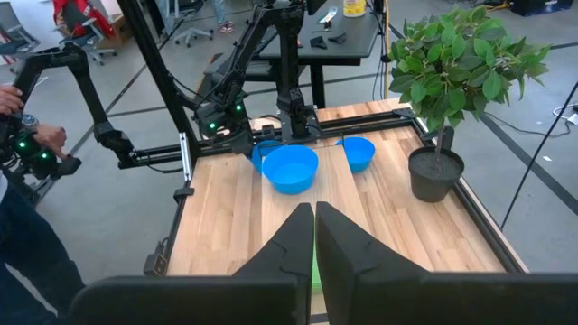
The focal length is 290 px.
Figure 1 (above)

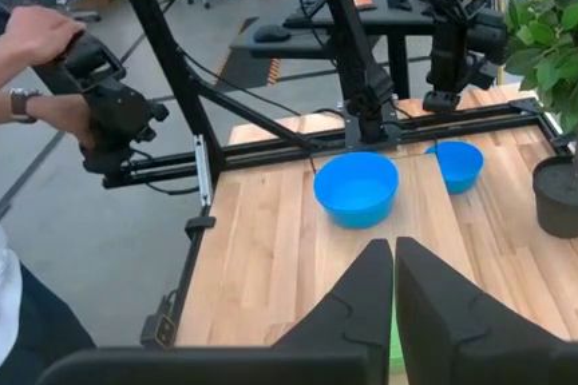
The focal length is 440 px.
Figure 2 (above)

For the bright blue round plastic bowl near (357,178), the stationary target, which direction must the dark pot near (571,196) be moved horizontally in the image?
left
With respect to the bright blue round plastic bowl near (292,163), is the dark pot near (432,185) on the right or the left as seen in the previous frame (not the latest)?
right
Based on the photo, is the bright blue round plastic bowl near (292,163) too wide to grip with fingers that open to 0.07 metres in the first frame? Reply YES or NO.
YES
